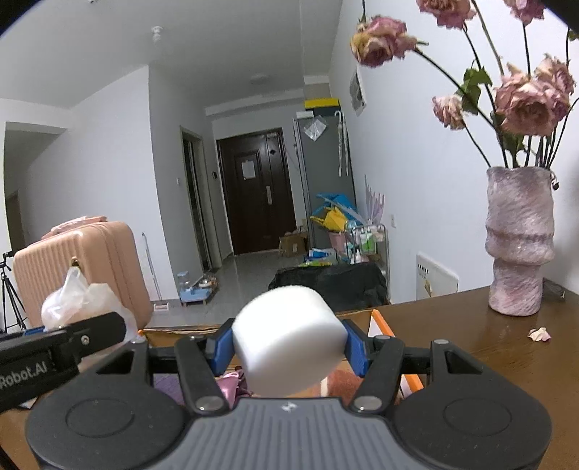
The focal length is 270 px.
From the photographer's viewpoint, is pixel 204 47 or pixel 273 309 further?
pixel 204 47

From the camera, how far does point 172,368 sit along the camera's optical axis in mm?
87

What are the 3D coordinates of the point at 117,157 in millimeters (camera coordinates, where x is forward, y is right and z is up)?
(2299, -1856, 1117)

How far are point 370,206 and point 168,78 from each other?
9.415 ft

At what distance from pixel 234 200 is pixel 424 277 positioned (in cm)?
397.0

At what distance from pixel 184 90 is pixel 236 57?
3.396 feet

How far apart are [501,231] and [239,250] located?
471.4 cm

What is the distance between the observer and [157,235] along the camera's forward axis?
253.2cm

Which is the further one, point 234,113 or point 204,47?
point 234,113

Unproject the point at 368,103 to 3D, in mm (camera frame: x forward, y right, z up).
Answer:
(1670, 568, 1150)

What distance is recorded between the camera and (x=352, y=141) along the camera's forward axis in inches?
96.04

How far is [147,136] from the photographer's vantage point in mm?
2260

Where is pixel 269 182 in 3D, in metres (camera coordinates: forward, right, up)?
(4.543, -0.371, 1.375)

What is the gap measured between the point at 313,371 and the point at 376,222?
2.104 m

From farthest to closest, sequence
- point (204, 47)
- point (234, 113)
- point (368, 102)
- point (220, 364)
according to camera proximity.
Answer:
point (234, 113)
point (204, 47)
point (368, 102)
point (220, 364)

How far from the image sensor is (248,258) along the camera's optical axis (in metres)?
4.503

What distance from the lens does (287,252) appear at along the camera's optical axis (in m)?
4.177

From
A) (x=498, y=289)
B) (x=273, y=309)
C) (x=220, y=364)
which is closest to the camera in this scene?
(x=220, y=364)

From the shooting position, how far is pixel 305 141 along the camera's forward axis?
268.7cm

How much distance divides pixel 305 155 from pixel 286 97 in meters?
1.925

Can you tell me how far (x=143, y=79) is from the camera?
2.085 m

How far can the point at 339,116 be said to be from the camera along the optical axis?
8.506ft
